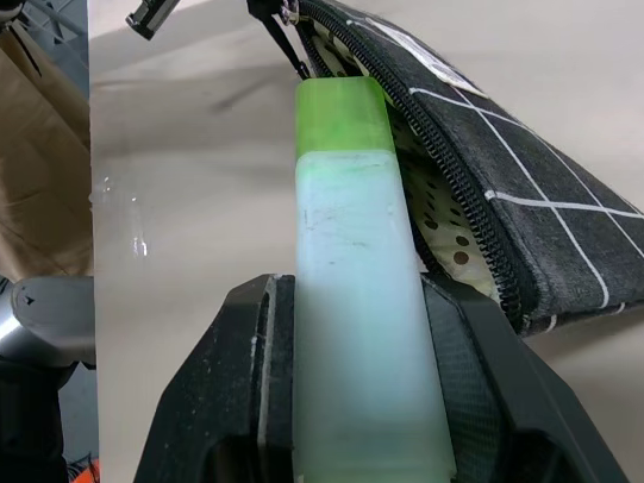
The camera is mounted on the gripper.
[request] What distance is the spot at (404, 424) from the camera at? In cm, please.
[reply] The camera is 7.0 cm from the spot at (404, 424).
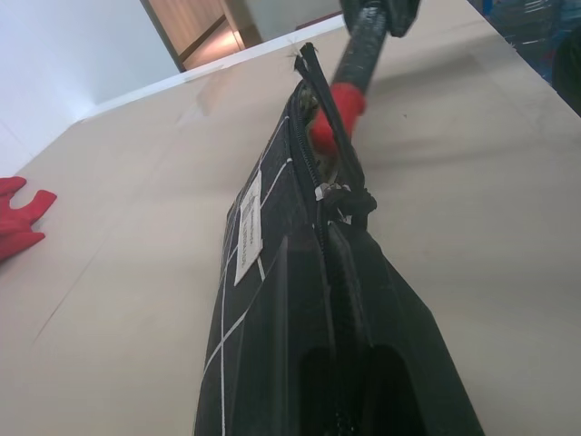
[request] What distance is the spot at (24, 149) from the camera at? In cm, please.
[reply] The camera is 75.2 cm from the spot at (24, 149).
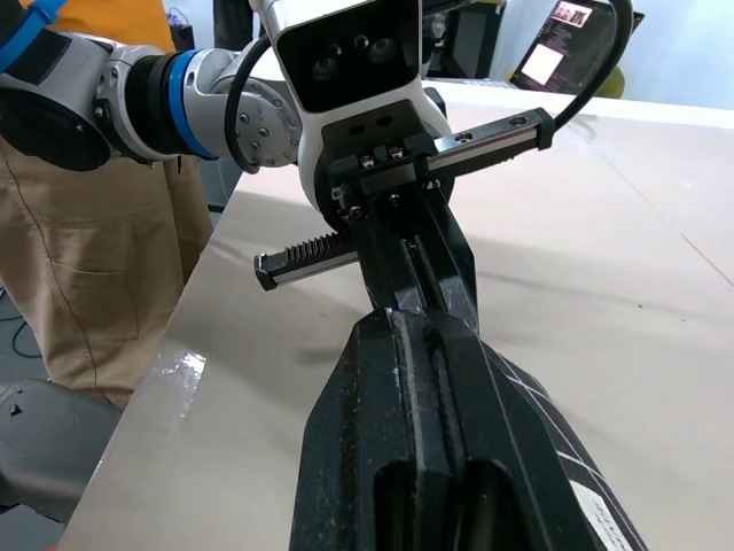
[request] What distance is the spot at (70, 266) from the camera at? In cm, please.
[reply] The camera is 65.3 cm from the spot at (70, 266).
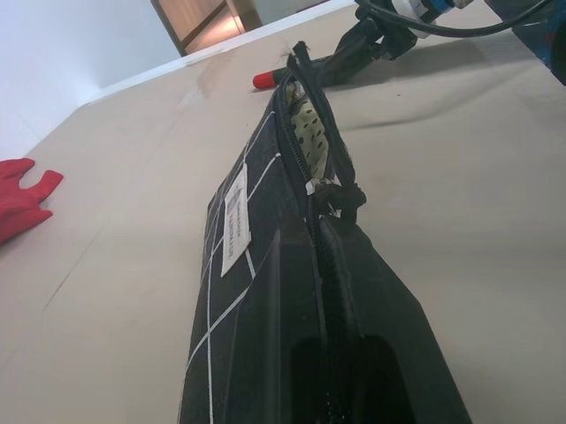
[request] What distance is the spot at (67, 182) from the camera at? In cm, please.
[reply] The camera is 50.1 cm from the spot at (67, 182).
